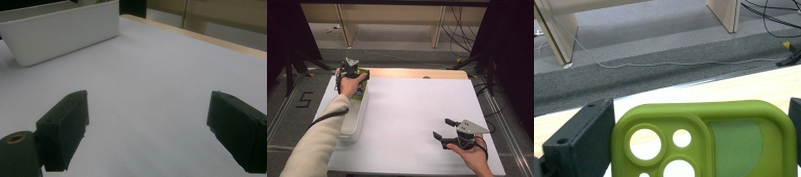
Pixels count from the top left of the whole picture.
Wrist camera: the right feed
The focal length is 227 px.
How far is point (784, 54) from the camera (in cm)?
146.9
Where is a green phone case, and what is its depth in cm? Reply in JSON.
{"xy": [706, 169], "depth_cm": 8.4}
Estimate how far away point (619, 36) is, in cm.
177.6
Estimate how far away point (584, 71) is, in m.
1.50
